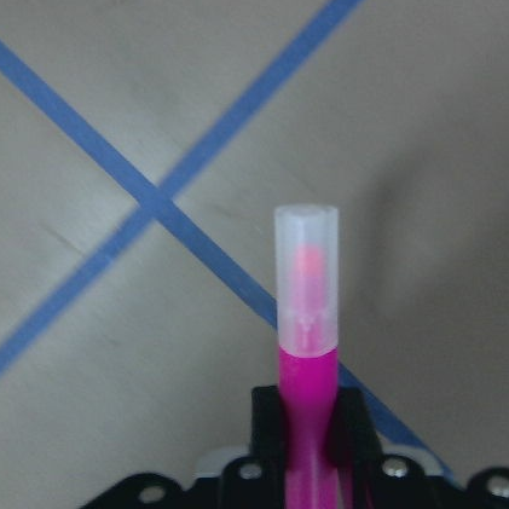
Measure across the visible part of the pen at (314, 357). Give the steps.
Physical size ≈ 1.5 cm
Endpoints: (279, 357), (336, 357)
Size in the image = 336 − 279 = 57 px
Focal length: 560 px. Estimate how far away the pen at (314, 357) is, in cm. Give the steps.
Distance from the camera = focal length × physical size ÷ size in the image = 560 × 1.5 ÷ 57 = 14.7 cm
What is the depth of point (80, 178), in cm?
23.9
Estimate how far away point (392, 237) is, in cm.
22.9
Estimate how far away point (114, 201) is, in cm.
23.8
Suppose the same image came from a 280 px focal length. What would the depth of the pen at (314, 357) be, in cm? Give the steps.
Distance from the camera = focal length × physical size ÷ size in the image = 280 × 1.5 ÷ 57 = 7.4 cm
